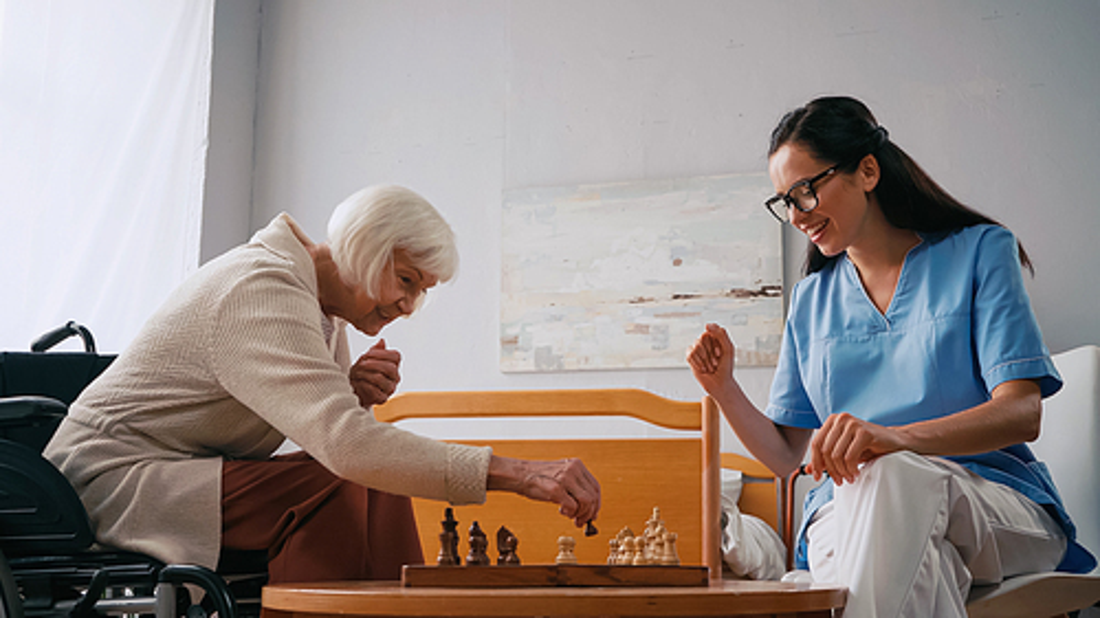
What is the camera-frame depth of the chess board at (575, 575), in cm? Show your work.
Opposite edges: (401, 575), (710, 575)
Physical size across the view ≈ 36.8 cm
Apparent size = 710 − 401 = 309 px
Focal length ≈ 980 px
Depth = focal length × physical size / apparent size = 980 × 36.8 / 309 = 116.7 cm
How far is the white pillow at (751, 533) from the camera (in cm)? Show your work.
Opposite edges: (740, 471), (742, 577)
Physical size across the view ≈ 30.0 cm
Apparent size = √((742 − 740)² + (577 − 471)²) = 106 px
Depth = focal length × physical size / apparent size = 980 × 30.0 / 106 = 277.4 cm
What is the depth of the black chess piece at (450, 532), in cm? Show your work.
Opposite edges: (449, 507), (449, 564)
Physical size across the view ≈ 9.2 cm
Apparent size = 564 − 507 = 57 px
Depth = focal length × physical size / apparent size = 980 × 9.2 / 57 = 158.2 cm
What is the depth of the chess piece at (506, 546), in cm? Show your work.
Opposite edges: (504, 525), (505, 566)
Physical size across the view ≈ 6.2 cm
Apparent size = √((505 − 504)² + (566 − 525)²) = 41 px
Depth = focal length × physical size / apparent size = 980 × 6.2 / 41 = 148.2 cm
